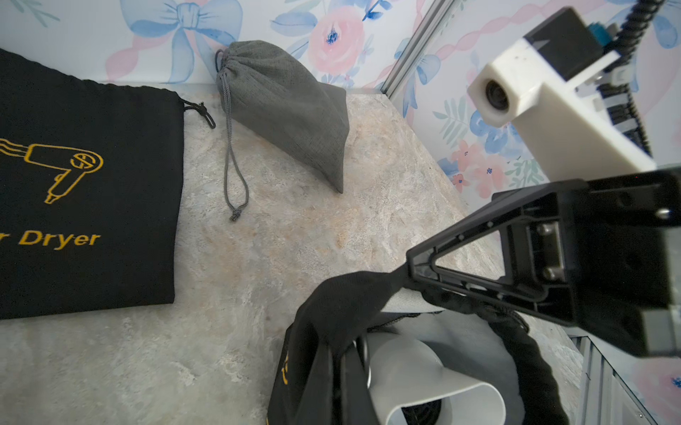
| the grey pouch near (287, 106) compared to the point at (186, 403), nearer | point at (186, 403) |
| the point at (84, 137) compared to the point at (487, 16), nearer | point at (84, 137) |
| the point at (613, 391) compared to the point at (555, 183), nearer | point at (555, 183) |
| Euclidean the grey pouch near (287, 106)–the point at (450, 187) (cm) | 42.0 |
